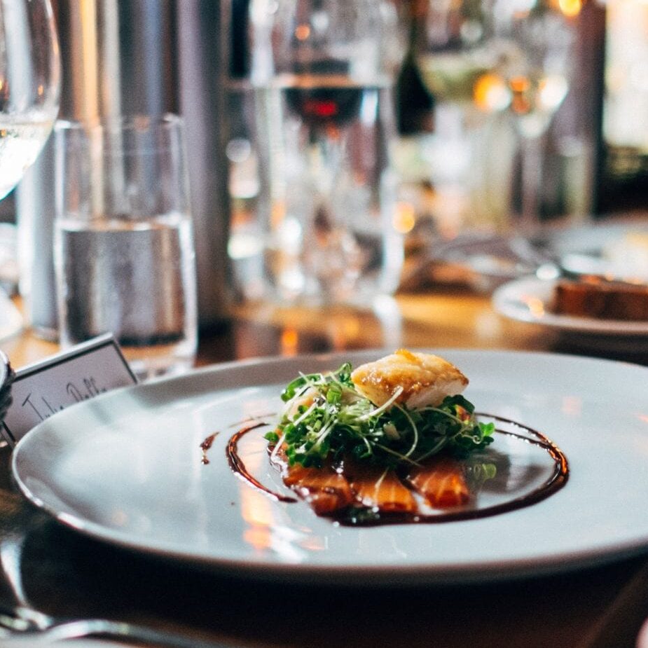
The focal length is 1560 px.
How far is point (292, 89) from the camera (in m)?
1.004
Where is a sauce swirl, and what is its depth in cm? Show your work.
Pixel: (422, 519)
Opposite edges: (204, 462), (565, 482)
Size in pixels = sqrt((565 - 204)^2 + (482 - 462)^2) = 362 px
Actual size ≈ 12.9 cm
Depth = focal length * actual size / size in pixels = 1560 * 12.9 / 362 = 55.6 cm
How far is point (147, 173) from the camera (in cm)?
75.3
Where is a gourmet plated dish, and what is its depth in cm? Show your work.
Pixel: (391, 445)
Opposite edges: (242, 430), (564, 462)
Size in pixels = sqrt((564 - 242)^2 + (462 - 430)^2) = 324 px
Actual size ≈ 12.1 cm
Depth = focal length * actual size / size in pixels = 1560 * 12.1 / 324 = 58.3 cm
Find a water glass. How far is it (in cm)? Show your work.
Pixel: (125, 242)
Opposite edges: (111, 125), (145, 377)
Size in pixels = sqrt((145 - 111)^2 + (377 - 125)^2) = 254 px
Actual size ≈ 12.4 cm
Depth = focal length * actual size / size in pixels = 1560 * 12.4 / 254 = 76.2 cm
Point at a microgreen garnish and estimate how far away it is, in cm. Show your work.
Pixel: (370, 424)
Opposite edges: (281, 419), (490, 433)
Size in pixels = sqrt((490 - 281)^2 + (433 - 419)^2) = 209 px
Actual size ≈ 7.9 cm
Depth = focal length * actual size / size in pixels = 1560 * 7.9 / 209 = 59.0 cm
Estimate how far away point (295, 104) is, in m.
1.009
